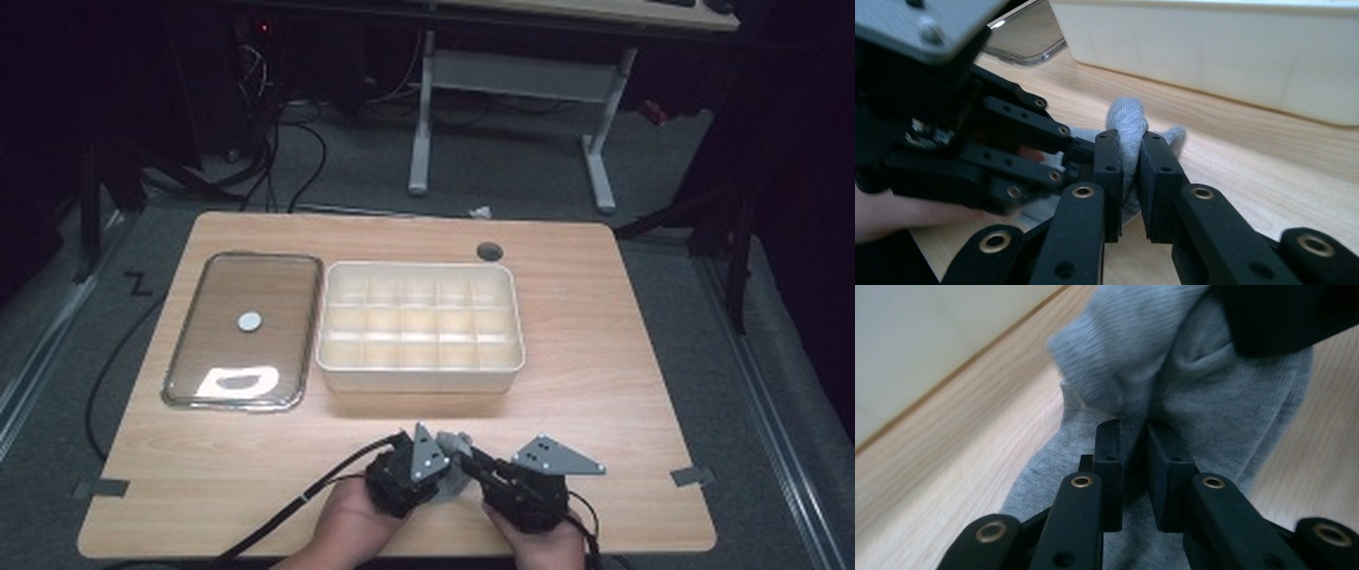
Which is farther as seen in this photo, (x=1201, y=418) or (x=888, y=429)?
(x=888, y=429)

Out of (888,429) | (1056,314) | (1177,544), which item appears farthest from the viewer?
(1056,314)

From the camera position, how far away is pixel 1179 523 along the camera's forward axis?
7.5cm

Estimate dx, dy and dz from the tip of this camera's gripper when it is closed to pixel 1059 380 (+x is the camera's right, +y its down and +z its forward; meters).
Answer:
(-0.036, -0.033, 0.027)

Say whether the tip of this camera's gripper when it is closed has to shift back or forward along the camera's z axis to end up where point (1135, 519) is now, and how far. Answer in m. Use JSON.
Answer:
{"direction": "back", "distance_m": 0.023}

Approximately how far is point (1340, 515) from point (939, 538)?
159 millimetres

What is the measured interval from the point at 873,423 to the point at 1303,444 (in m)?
0.199

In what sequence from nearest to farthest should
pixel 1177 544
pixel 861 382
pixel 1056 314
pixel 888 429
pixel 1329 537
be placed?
pixel 1329 537 < pixel 1177 544 < pixel 861 382 < pixel 888 429 < pixel 1056 314

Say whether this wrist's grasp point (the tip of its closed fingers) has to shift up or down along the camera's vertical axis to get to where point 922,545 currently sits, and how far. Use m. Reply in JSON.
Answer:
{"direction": "down", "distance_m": 0.040}

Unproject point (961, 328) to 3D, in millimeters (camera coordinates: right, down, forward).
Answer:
(-75, -51, 132)

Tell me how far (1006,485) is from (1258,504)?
10.5 cm

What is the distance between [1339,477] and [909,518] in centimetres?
18.1

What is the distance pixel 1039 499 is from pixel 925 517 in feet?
0.183

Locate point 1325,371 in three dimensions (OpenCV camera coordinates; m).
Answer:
(0.113, -0.029, 0.133)

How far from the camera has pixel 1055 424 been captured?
0.127m

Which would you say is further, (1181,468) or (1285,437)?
(1285,437)

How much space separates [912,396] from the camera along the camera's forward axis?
13.0 cm

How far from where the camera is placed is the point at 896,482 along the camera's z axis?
0.384 ft

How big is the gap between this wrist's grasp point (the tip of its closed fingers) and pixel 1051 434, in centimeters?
3.8

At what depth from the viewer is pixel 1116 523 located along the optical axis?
7.5 cm

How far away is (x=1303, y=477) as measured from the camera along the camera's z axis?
0.107 m

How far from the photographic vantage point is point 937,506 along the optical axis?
111 millimetres

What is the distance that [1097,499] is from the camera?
0.200ft

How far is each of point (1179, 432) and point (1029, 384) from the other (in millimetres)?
88

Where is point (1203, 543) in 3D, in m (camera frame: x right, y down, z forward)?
(0.023, 0.028, 0.062)

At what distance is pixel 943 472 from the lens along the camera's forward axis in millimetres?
118
